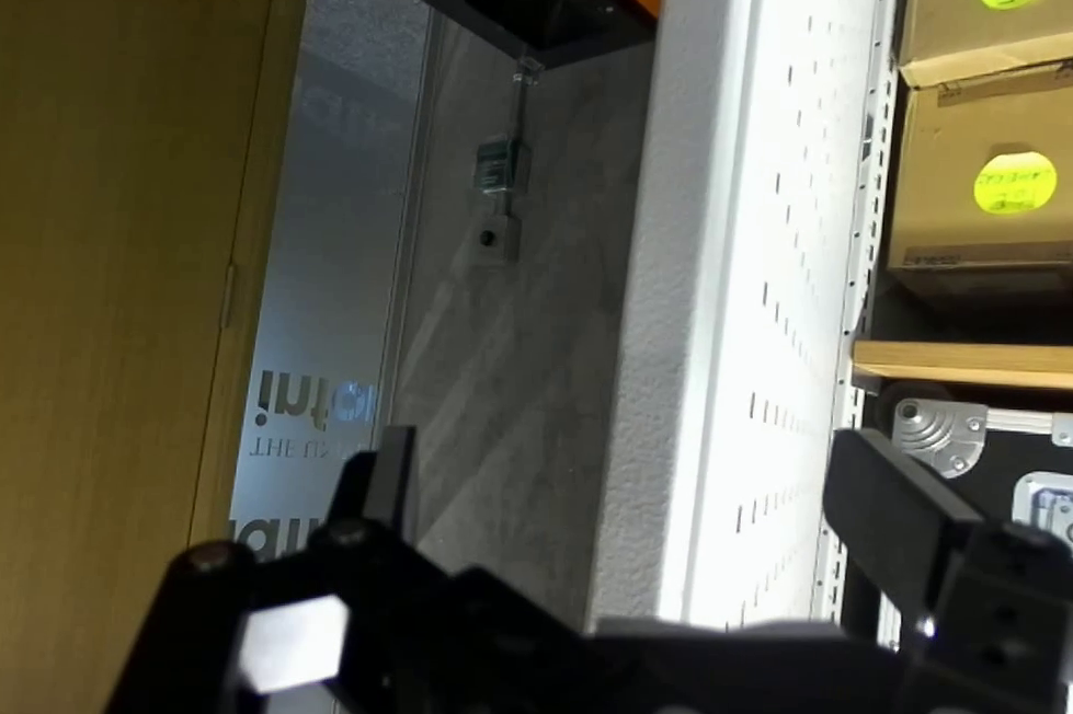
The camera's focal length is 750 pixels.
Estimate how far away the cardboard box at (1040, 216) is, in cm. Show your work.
Actual span ≈ 22.6 cm
Opposite edges: (1028, 69), (1048, 299)
Span in pixels = √((1048 − 1028)² + (299 − 69)²) = 231 px
Distance = focal length × actual span / span in pixels = 750 × 22.6 / 231 = 73.4 cm
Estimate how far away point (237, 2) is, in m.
1.193
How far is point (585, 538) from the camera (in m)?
1.204
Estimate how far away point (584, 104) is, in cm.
131.4
